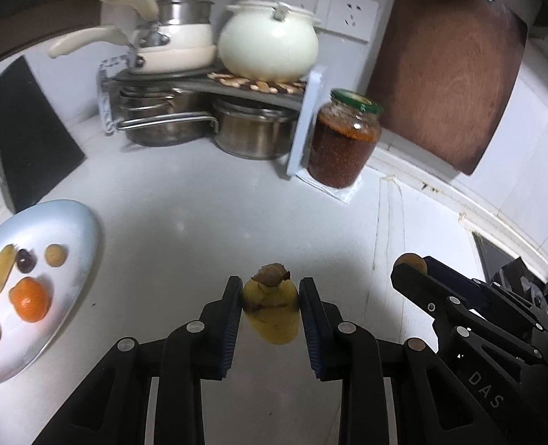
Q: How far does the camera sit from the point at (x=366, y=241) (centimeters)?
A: 30.1 cm.
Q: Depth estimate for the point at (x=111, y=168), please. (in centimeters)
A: 31.3 cm.
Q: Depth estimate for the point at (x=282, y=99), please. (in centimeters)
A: 27.3 cm.
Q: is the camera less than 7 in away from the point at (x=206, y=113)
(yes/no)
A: No.
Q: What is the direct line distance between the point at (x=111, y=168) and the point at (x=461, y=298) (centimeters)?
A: 44.7 cm.
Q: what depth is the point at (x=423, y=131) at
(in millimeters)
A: 346 mm.
